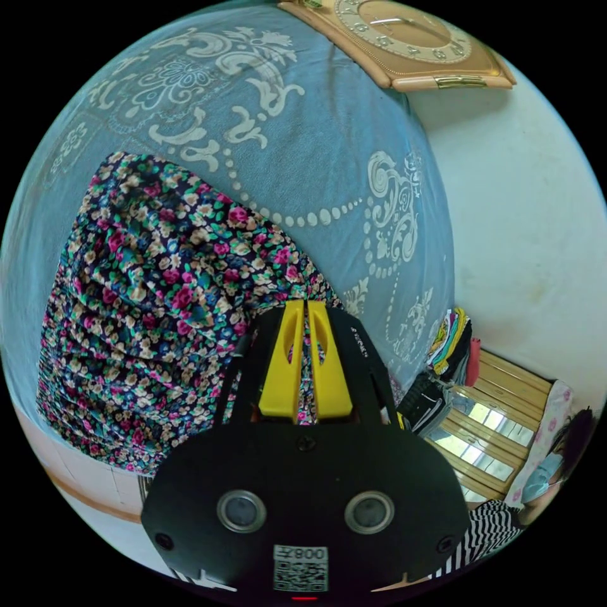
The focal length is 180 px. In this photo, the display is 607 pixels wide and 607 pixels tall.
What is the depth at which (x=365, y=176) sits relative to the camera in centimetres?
30.3

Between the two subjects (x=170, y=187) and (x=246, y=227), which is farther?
(x=246, y=227)

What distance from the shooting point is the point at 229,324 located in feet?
0.723

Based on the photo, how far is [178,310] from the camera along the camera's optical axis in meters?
0.176

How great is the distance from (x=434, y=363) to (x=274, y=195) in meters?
1.528

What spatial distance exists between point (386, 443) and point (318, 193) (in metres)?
0.324

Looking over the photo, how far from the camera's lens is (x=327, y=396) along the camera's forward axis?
0.222ft

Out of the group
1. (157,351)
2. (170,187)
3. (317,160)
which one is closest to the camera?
(170,187)

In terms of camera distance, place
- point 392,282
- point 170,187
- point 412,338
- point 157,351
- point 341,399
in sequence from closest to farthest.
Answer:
point 341,399 < point 170,187 < point 157,351 < point 392,282 < point 412,338

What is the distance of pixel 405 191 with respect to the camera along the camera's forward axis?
0.399 metres

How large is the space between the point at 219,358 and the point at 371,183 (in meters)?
0.452

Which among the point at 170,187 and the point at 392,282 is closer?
the point at 170,187

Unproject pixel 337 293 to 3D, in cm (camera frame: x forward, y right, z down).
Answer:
(35.9, 6.1, -3.1)

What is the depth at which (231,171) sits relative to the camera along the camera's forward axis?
178 millimetres

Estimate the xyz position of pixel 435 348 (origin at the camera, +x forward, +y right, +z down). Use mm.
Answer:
(1165, 1014, 316)

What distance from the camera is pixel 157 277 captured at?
15.5 cm

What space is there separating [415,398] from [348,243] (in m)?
1.482

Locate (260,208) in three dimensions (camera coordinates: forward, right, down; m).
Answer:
(0.220, -0.066, -0.140)

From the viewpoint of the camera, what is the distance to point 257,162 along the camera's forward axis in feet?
0.625

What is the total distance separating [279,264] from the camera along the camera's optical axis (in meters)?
0.238

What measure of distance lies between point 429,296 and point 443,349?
2.344 feet

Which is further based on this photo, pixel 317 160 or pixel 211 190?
pixel 317 160

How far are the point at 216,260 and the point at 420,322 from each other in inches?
35.68
